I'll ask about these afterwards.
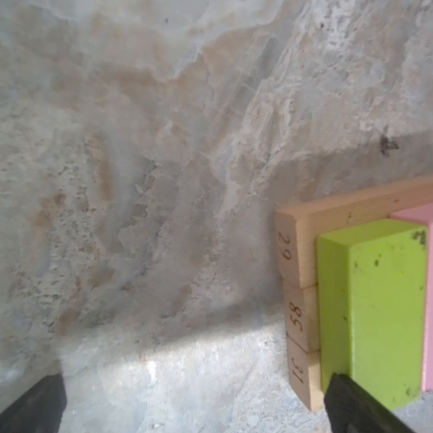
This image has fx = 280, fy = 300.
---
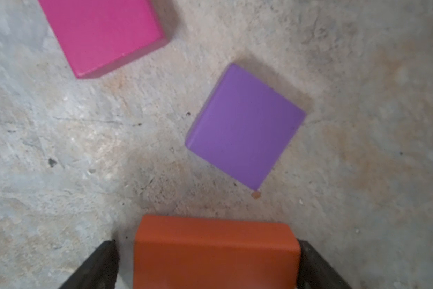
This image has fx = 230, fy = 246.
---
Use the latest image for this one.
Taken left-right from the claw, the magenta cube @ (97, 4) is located 3.0 cm to the left.
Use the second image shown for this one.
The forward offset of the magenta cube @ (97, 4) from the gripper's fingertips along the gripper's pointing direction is 1.6 cm.
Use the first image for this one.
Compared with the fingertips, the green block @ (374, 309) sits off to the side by 5.9 cm to the right.
